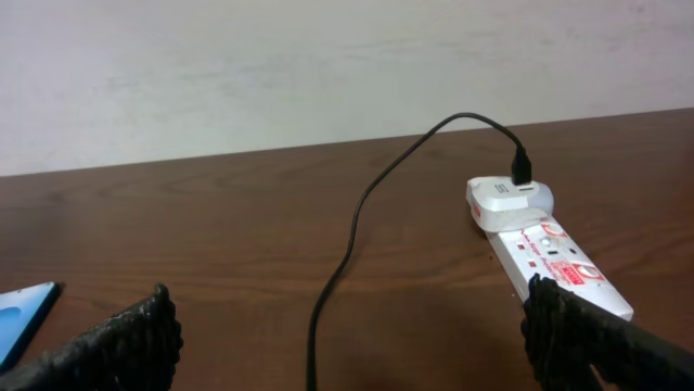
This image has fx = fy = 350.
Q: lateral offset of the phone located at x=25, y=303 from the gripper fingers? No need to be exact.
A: left by 32 centimeters
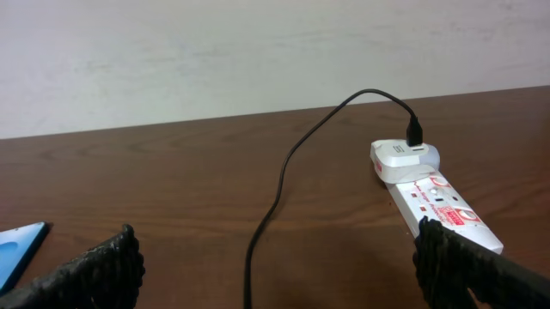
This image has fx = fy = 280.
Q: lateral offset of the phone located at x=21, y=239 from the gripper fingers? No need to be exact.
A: left by 32 centimeters
